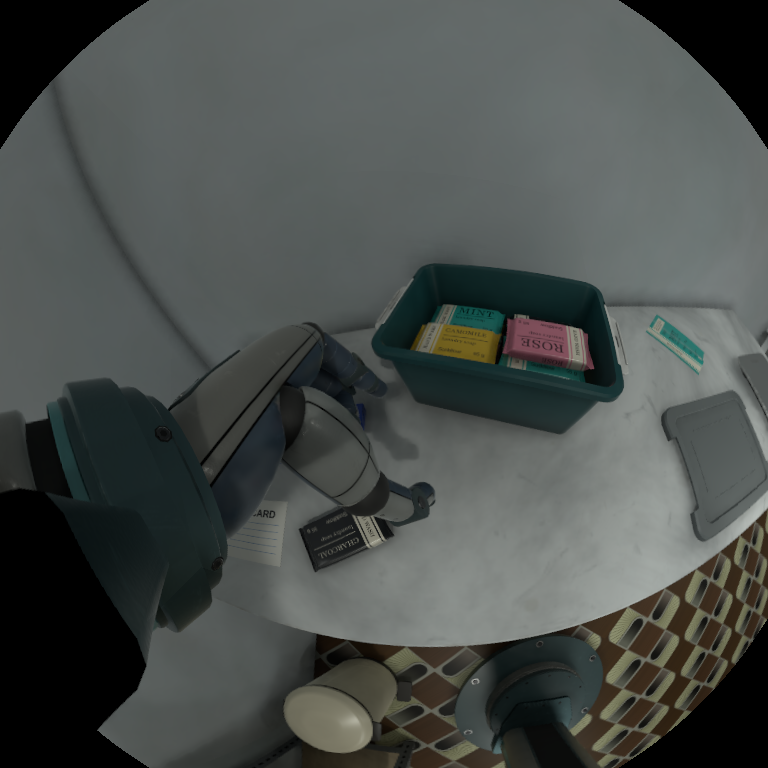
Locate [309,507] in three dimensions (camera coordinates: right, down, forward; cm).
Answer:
(-8.0, 13.3, 26.4)

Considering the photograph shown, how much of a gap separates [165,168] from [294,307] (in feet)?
1.043

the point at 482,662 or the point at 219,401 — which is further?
the point at 482,662

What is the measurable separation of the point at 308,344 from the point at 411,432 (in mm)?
212

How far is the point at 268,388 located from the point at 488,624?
0.822 ft

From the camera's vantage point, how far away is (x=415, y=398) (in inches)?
12.17

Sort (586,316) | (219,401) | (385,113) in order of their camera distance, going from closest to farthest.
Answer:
(219,401) < (385,113) < (586,316)

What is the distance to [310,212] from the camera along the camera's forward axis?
0.947 feet

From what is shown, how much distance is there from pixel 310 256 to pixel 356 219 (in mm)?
85

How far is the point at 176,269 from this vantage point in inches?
13.30

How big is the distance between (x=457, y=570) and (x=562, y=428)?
0.563ft

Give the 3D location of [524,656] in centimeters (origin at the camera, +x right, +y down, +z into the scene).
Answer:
(46.1, 89.5, 47.5)

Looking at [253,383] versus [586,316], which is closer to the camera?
[253,383]

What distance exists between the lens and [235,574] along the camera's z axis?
0.222m

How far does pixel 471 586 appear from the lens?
0.595 feet

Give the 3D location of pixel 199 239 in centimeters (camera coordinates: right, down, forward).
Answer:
(-27.9, -21.9, 30.3)

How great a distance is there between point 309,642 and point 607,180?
1.412 m

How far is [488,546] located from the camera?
20.1 cm

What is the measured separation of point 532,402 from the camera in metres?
0.218

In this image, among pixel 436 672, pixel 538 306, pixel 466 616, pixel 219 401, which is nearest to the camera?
pixel 219 401

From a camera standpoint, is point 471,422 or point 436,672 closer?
point 471,422

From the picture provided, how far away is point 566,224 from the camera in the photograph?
264mm

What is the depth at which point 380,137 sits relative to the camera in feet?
0.699
